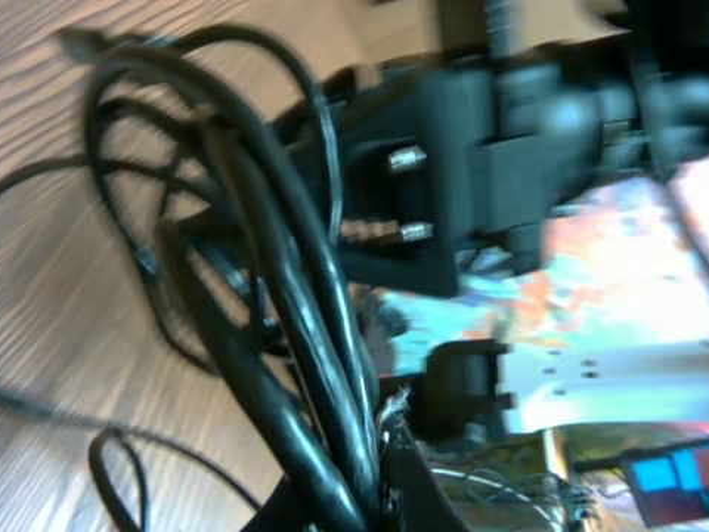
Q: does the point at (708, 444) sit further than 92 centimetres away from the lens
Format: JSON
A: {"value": true}
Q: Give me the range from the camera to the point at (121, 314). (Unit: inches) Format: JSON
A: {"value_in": 12.0}
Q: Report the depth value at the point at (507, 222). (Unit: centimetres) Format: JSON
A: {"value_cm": 13.9}
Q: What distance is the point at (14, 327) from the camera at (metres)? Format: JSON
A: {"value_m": 0.252}
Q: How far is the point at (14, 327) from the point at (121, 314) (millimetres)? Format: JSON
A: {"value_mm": 62}
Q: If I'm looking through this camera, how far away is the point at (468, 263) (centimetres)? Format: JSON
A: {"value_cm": 14.5}
